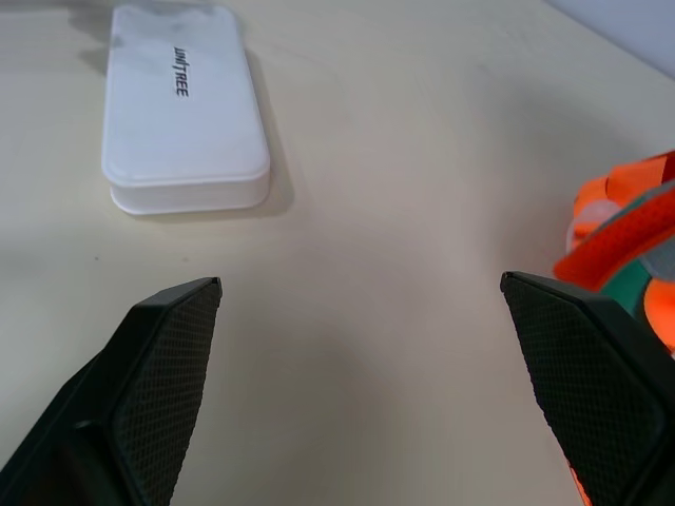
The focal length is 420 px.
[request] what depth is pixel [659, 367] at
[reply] 0.060 metres
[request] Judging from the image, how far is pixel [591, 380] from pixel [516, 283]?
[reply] 0.031 metres
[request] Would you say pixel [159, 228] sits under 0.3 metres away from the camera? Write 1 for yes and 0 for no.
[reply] 1
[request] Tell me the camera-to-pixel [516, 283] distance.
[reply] 0.096 metres
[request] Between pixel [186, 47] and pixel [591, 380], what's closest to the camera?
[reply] Pixel [591, 380]
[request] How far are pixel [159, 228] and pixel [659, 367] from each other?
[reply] 0.181 metres
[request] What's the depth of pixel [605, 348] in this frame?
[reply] 0.065 metres
